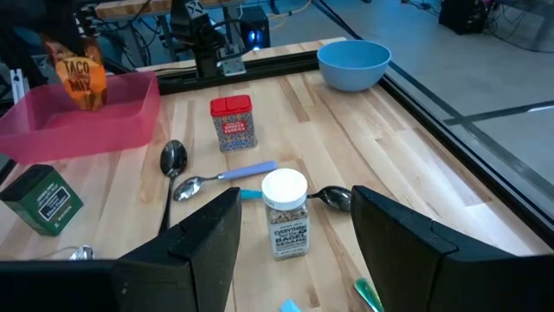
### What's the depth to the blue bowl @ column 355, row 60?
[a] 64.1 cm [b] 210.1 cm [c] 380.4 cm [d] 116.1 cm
[a] 64.1 cm

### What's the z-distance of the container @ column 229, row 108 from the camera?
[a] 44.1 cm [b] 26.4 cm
[a] 44.1 cm

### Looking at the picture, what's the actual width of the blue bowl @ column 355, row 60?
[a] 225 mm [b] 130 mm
[b] 130 mm

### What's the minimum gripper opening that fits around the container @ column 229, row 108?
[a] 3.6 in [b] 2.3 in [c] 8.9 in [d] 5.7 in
[b] 2.3 in

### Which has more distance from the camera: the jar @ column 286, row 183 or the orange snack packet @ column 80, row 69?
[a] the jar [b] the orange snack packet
[b] the orange snack packet

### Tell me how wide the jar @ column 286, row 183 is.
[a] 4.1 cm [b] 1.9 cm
[a] 4.1 cm

